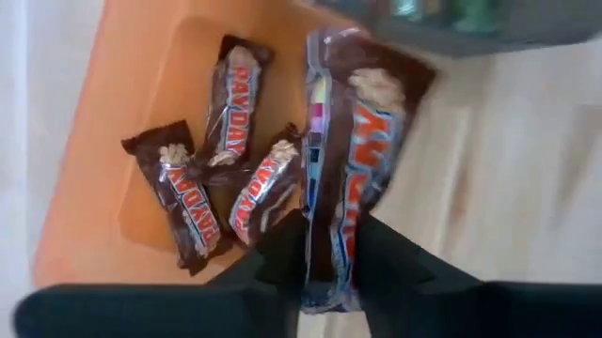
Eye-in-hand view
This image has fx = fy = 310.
**Question:** fingertips—the dark brown candy bar at (350, 169) distance (cm)?
**Answer:** Roughly 3cm.

